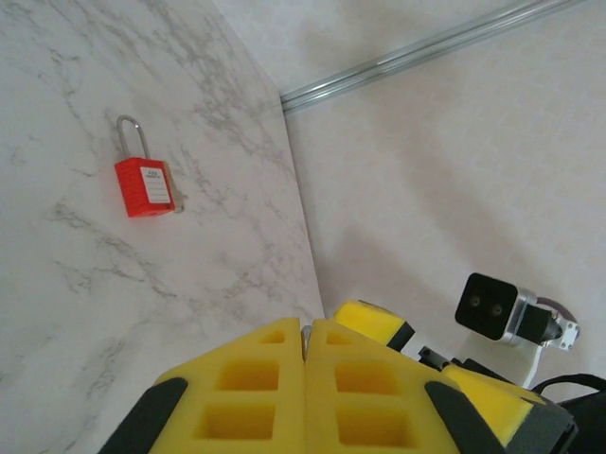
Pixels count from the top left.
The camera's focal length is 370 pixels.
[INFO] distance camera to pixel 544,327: 228mm
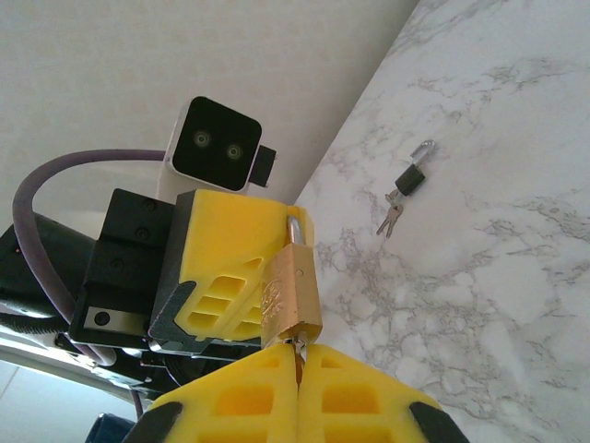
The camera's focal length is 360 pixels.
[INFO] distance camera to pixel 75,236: 222mm
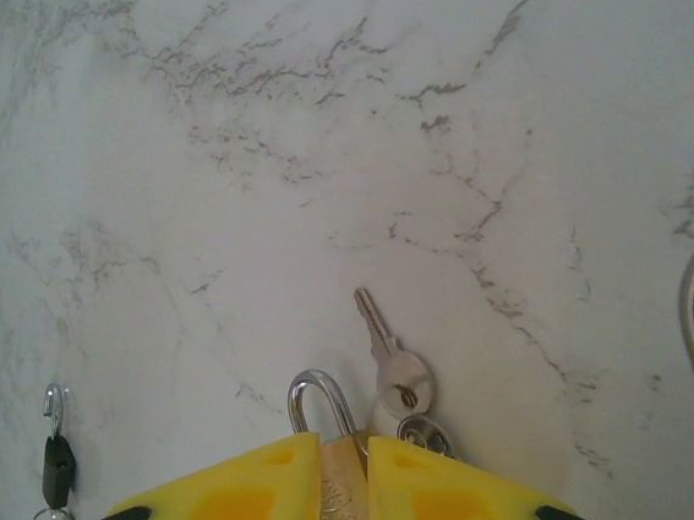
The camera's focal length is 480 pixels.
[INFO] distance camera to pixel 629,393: 77mm
